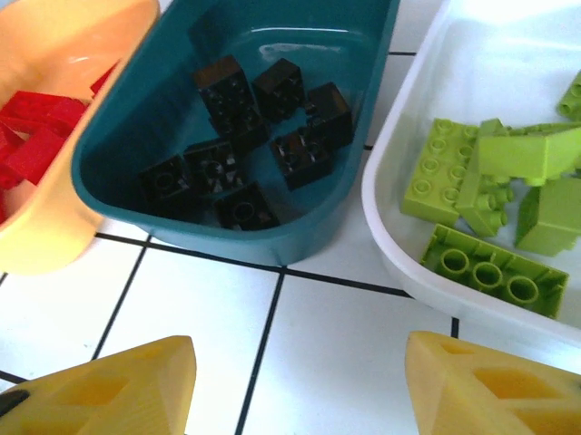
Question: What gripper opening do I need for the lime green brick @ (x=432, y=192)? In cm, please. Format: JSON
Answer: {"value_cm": 3}

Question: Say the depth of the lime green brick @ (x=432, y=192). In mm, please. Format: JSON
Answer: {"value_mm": 203}

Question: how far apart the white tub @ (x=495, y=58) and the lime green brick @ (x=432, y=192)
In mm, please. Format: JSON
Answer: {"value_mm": 143}

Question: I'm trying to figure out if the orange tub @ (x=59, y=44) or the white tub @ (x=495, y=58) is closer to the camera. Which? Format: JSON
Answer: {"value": "white tub"}

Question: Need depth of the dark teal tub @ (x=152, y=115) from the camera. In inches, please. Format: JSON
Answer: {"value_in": 10}

